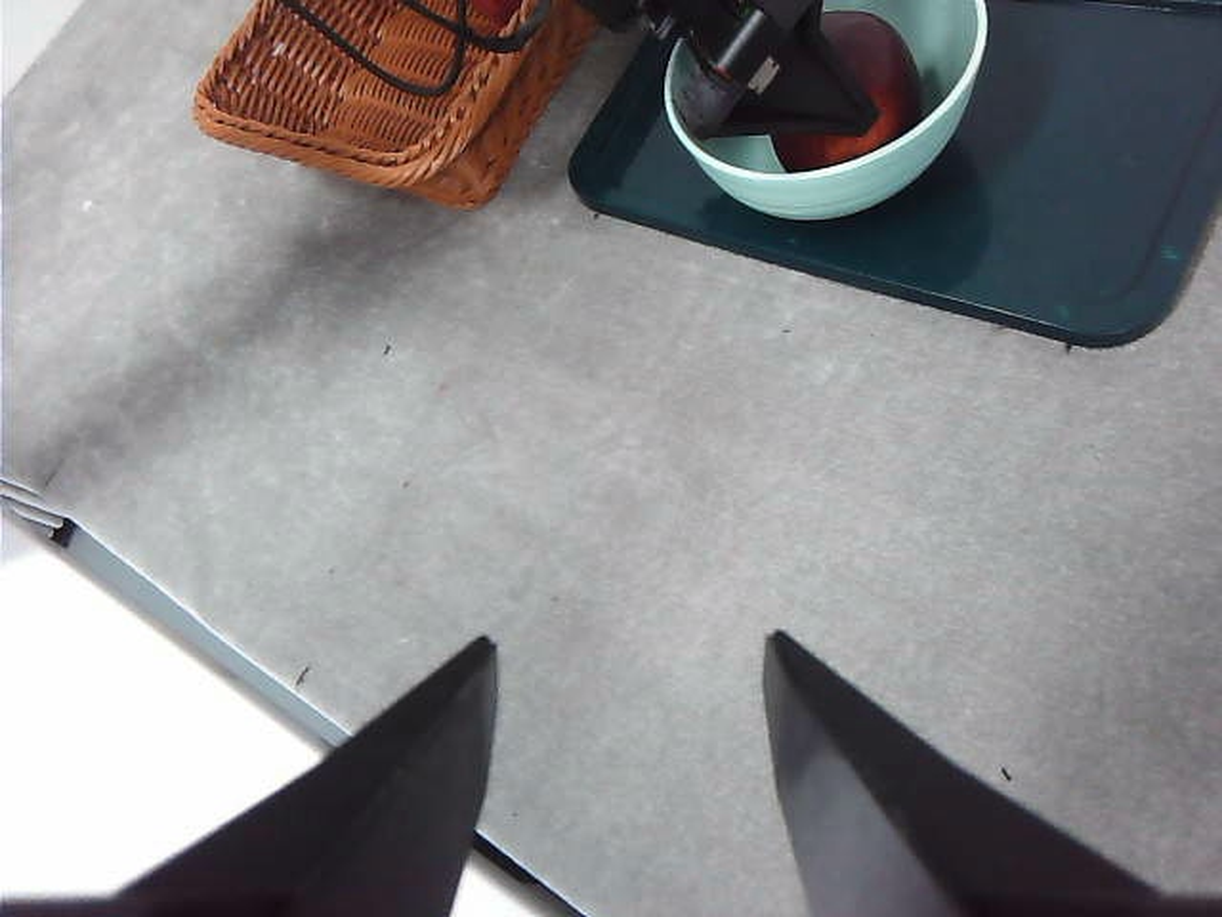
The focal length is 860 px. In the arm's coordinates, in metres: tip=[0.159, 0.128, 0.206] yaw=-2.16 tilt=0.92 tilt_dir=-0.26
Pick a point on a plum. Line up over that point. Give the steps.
Plum: at (860, 88)
Where the gripper would land: (850, 802)
Gap right in the image ≈ 0.040 m
Gap up in the image ≈ 0.236 m
Image right, in the arm's axes = (cos(yaw), sin(yaw)) = (cos(-2.16), sin(-2.16)) = (-0.556, -0.831)
Image up, in the arm's axes = (-sin(yaw), cos(yaw)) = (0.831, -0.556)
Move = gap right · image right + gap up · image up = 0.040 · (-0.556, -0.831) + 0.236 · (0.831, -0.556) = (0.174, -0.164) m
New position = tip + move = (0.159, 0.128) + (0.174, -0.164) = (0.333, -0.036) m
Distance to move = √(0.174² + (-0.164)²) = 0.239 m
Already lined up (within 0.02 m)? 0.239 ≥ 0.02, so no
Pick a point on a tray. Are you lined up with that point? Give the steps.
Tray: at (1072, 209)
Where the gripper would land: (850, 802)
Gap right in the image ≈ 0.106 m
Gap up in the image ≈ 0.205 m
Image right, in the arm's axes = (cos(yaw), sin(yaw)) = (cos(-2.16), sin(-2.16)) = (-0.556, -0.831)
Image up, in the arm's axes = (-sin(yaw), cos(yaw)) = (0.831, -0.556)
Move = gap right · image right + gap up · image up = 0.106 · (-0.556, -0.831) + 0.205 · (0.831, -0.556) = (0.111, -0.202) m
New position = tip + move = (0.159, 0.128) + (0.111, -0.202) = (0.270, -0.074) m
Distance to move = √(0.111² + (-0.202)²) = 0.230 m
Lined up (within 0.02 m)? 0.230 ≥ 0.02, so no
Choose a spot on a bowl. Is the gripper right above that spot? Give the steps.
Bowl: at (820, 190)
Where the gripper would land: (850, 802)
Gap right in the image ≈ 0.021 m (measured in the arm's xy plane; from this camera angle, the point appears left of the landing spot)
Gap up in the image ≈ 0.201 m
Image right, in the arm's axes = (cos(yaw), sin(yaw)) = (cos(-2.16), sin(-2.16)) = (-0.556, -0.831)
Image up, in the arm's axes = (-sin(yaw), cos(yaw)) = (0.831, -0.556)
Move = gap right · image right + gap up · image up = 0.021 · (-0.556, -0.831) + 0.201 · (0.831, -0.556) = (0.155, -0.129) m
New position = tip + move = (0.159, 0.128) + (0.155, -0.129) = (0.314, -0.001) m
Distance to move = √(0.155² + (-0.129)²) = 0.202 m
Lined up (within 0.02 m)? 0.202 ≥ 0.02, so no
